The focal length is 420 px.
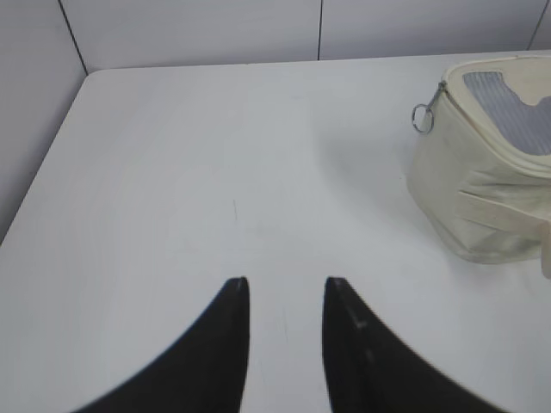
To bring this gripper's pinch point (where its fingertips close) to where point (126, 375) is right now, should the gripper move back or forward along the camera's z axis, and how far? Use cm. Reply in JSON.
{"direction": "forward", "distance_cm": 22.8}

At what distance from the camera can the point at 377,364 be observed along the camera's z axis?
76 millimetres

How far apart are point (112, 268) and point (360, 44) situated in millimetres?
532

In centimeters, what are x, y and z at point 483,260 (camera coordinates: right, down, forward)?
(20.1, 6.6, 41.4)

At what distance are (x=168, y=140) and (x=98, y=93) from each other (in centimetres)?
16.9

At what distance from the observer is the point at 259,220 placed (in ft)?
1.507

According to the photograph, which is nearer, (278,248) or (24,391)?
(24,391)

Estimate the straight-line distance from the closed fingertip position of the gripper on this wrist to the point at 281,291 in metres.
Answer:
0.286

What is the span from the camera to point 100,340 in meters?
0.370

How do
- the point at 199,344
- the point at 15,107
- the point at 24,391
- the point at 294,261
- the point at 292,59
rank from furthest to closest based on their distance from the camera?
the point at 292,59 > the point at 15,107 > the point at 294,261 > the point at 24,391 > the point at 199,344

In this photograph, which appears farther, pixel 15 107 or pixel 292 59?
pixel 292 59

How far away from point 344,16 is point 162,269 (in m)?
0.491

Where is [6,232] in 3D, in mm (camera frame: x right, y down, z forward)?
(-304, 45, 483)

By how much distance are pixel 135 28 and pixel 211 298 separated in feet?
1.518

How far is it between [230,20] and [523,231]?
0.505 m

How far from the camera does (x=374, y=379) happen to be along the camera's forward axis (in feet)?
0.232

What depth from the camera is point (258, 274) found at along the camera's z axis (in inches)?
16.24

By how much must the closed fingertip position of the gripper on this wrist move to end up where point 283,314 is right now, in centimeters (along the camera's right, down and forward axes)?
(0.5, 7.8, 26.2)

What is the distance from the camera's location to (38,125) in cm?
55.3

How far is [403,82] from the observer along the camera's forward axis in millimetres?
646

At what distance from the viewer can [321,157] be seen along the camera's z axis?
53.0 cm

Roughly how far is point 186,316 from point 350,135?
1.030 feet

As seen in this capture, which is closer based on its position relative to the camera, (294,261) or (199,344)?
(199,344)

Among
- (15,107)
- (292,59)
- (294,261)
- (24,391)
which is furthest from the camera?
(292,59)

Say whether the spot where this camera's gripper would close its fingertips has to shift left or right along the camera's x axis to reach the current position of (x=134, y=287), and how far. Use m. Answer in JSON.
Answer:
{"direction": "left", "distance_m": 0.136}

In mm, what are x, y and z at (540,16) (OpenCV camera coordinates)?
(436, -290, 702)

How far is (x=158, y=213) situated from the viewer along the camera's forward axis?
46.9cm
